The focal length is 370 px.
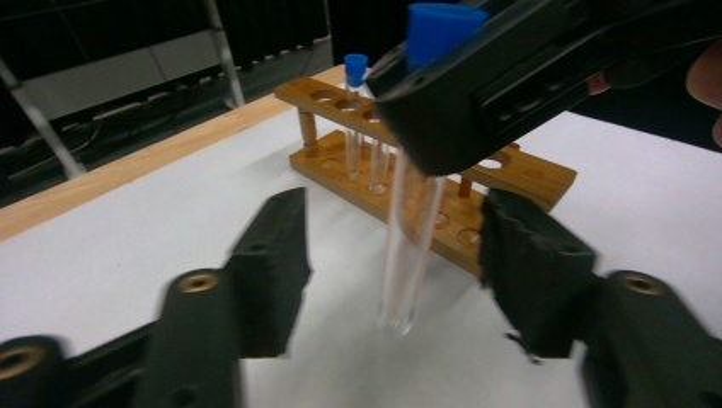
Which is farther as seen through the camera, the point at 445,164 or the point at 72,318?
the point at 72,318

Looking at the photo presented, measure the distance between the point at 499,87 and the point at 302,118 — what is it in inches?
10.94

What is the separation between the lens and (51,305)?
0.872 ft

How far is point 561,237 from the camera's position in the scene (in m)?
0.076

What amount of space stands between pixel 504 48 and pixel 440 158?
25 millimetres

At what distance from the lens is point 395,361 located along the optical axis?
0.221 m

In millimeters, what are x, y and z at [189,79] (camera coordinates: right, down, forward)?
(-966, -713, 2077)

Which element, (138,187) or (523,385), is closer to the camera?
(523,385)

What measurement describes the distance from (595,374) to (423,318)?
17.9cm

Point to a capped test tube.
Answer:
(412, 211)

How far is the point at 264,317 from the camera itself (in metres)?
0.080

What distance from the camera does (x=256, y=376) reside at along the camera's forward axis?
21.8cm

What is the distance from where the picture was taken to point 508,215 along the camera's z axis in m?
0.087

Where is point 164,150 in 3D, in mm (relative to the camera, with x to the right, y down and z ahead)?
(-245, -68, 458)

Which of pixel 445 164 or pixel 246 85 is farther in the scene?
pixel 246 85

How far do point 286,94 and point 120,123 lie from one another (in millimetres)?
1938

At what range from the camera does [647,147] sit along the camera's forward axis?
0.366m

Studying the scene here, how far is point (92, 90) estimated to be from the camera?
1432mm
